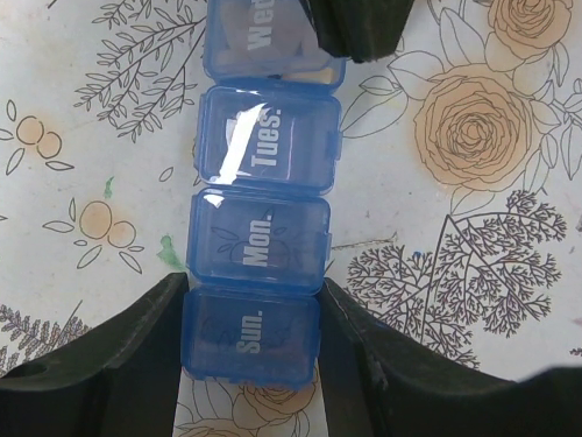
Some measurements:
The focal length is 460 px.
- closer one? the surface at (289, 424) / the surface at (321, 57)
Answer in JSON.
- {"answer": "surface at (321, 57)"}
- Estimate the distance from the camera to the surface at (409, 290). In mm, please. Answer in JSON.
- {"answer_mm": 156}
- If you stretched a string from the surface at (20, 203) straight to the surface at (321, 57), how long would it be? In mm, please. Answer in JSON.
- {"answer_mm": 108}
